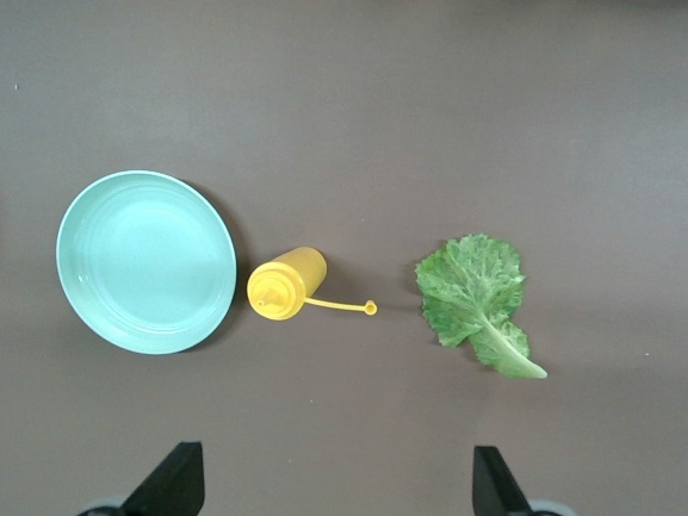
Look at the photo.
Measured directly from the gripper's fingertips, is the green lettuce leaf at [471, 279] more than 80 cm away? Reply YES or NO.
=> NO
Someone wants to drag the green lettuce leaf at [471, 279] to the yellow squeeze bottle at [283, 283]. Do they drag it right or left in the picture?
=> left
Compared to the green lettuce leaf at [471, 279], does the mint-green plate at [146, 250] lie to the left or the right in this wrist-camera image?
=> left
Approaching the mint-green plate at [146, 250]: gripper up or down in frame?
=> up
